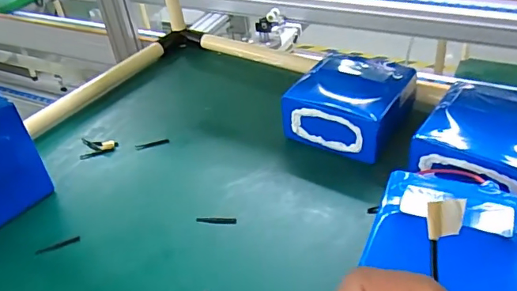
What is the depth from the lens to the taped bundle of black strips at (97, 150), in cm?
72.9
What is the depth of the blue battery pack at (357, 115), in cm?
68.7
